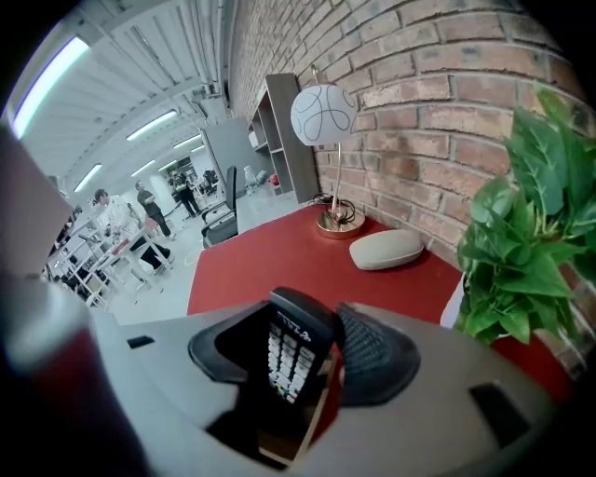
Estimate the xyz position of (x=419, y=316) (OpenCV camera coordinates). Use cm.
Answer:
(19.8, 14.2, 17.8)

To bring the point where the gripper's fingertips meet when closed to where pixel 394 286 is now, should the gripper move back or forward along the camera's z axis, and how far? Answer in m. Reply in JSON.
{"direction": "forward", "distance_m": 0.131}

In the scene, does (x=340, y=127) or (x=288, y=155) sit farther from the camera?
(x=288, y=155)

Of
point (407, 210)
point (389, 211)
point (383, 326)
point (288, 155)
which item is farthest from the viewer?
point (288, 155)

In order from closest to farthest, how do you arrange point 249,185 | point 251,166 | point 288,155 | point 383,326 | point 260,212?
point 383,326, point 288,155, point 260,212, point 249,185, point 251,166

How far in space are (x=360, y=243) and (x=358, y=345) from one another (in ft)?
0.773

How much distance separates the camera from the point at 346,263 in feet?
1.034

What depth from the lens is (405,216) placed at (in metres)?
0.346

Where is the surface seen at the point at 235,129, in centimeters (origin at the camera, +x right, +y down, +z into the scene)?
(-79.7, -119.9, 131.6)

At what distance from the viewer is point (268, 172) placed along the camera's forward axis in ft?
4.533

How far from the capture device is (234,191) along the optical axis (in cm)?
108.9

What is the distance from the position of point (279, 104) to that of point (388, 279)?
28.28 inches

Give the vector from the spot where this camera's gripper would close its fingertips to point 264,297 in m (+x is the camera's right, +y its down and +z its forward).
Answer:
(-0.078, 0.088, 0.179)

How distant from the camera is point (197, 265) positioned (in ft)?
1.394

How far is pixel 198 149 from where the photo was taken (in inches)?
141.46

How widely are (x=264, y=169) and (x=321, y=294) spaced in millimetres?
1412

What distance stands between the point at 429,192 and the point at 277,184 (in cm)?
88.9

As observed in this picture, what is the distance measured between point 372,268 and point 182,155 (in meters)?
5.904

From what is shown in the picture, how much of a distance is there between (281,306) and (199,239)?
281.5cm

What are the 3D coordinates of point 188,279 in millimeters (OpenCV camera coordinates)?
(-1436, 584, 1412)

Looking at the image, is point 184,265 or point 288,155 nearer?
point 288,155

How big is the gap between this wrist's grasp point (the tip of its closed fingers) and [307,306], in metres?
0.015

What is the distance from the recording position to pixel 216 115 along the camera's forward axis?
9.194 feet

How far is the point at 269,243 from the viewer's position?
44.4 centimetres

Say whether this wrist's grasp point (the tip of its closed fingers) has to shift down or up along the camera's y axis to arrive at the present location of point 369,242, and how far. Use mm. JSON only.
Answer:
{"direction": "up", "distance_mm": 33}

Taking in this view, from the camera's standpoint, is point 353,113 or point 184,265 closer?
point 353,113

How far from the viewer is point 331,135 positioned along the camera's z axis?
0.732 feet
